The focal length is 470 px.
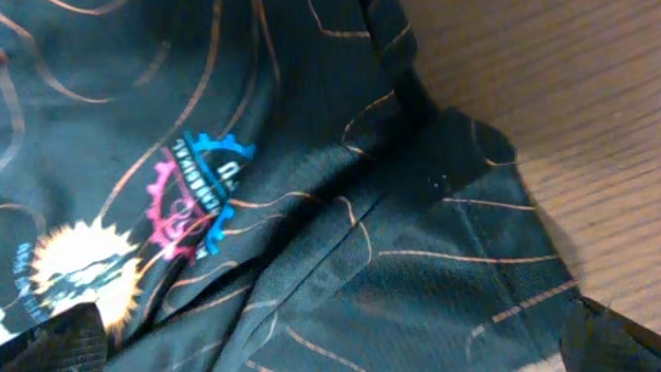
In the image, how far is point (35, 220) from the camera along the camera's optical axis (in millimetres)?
147

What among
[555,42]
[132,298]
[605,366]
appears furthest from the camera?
[132,298]

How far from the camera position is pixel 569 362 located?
9.4 cm

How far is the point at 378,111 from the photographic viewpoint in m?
0.131

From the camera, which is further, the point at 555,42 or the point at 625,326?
the point at 555,42

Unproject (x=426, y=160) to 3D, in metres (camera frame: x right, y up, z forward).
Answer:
(0.027, 0.007, 0.129)

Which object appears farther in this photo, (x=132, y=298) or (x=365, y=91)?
(x=132, y=298)

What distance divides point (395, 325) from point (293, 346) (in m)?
0.034

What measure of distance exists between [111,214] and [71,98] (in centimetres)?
3.7

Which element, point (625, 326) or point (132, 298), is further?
point (132, 298)

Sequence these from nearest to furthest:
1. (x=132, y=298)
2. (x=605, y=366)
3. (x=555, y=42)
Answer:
(x=605, y=366), (x=555, y=42), (x=132, y=298)

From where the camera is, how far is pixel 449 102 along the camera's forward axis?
13.5 cm

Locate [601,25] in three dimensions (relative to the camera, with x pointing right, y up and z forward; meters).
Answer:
(0.076, 0.045, 0.129)

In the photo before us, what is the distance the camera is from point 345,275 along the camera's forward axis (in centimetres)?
14.0

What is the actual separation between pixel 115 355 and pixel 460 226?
12.1cm

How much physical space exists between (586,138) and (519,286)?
4.9 cm

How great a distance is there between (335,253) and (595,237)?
0.268 feet

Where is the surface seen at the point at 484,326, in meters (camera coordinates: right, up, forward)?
(0.048, -0.044, 0.147)

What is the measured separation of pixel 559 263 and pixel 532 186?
0.025 metres

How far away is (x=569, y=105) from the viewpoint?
135 mm

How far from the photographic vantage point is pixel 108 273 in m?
0.150

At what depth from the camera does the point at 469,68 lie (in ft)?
0.436

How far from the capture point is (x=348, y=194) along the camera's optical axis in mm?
136
